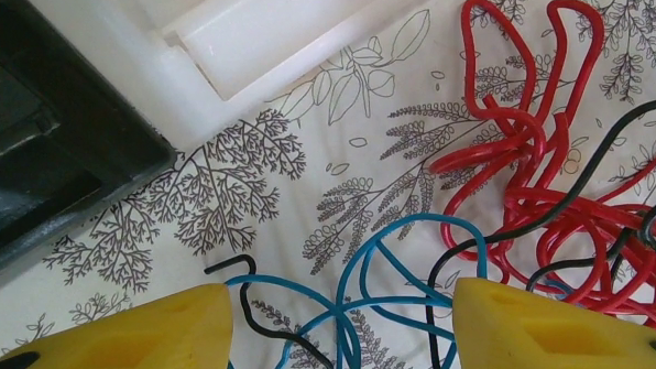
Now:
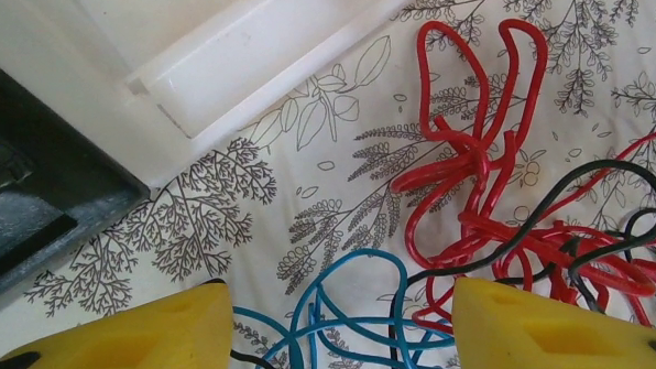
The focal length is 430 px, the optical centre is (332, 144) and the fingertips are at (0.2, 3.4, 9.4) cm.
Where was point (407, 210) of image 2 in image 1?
[442, 192]
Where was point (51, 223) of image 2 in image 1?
[74, 183]
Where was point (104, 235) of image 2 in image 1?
[125, 203]
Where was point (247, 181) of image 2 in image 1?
[275, 154]
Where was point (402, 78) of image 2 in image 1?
[440, 55]
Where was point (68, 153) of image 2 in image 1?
[97, 107]
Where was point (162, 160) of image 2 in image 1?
[193, 122]
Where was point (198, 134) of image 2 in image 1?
[231, 98]
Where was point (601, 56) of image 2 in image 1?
[652, 41]
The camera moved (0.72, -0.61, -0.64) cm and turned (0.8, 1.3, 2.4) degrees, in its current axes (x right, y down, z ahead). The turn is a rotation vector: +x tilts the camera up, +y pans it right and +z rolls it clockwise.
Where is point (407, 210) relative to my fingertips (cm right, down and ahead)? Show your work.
In image 1: (442, 192)
Lens distortion: small
Without the rotation = (442, 192) rotated by (-0.8, -1.3, -2.4) degrees = (434, 193)
Parallax in x = 434 - 407 = 27 px
Pixels from centre = 434 - 332 = 102 px
Depth = (focal length * move right - pixels from centre * move ahead) / parallax = (430 * 0.72 - 102 * (-0.64)) / 27 = (309.6 - (-65.28)) / 27 = 374.88 / 27 = 13.9 cm
Right of the camera = (x - centre x) * depth / focal length = (407 - 332) * 13.9 / 430 = 2.4 cm
Down from the camera = (y - centre y) * depth / focal length = (210 - 144) * 13.9 / 430 = 2.1 cm
From the fingertips = (right, down, depth) - fingertips = (2.4, 2.1, 13.9) - (0.2, 3.4, 9.4) = (2.2, -1.3, 4.5) cm
Between the fingers? no
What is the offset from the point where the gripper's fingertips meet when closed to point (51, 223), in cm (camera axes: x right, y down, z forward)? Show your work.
In image 1: (74, 183)
Lens distortion: small
Without the rotation = (74, 183) rotated by (-0.8, -1.3, -2.4) degrees = (62, 201)
Parallax in y = 201 - 223 = -22 px
Pixels from centre = 201 - 144 = 57 px
Depth = (focal length * move down - pixels from centre * move ahead) / parallax = (430 * (-0.61) - 57 * (-0.64)) / (-22) = (-262.3 - (-36.48)) / (-22) = -225.82 / (-22) = 10.3 cm
Right of the camera = (x - centre x) * depth / focal length = (51 - 332) * 10.3 / 430 = -6.7 cm
Down from the camera = (y - centre y) * depth / focal length = (223 - 144) * 10.3 / 430 = 1.9 cm
From the fingertips = (right, down, depth) - fingertips = (-6.7, 1.9, 10.3) - (0.2, 3.4, 9.4) = (-6.9, -1.5, 0.9) cm
Between the fingers? no
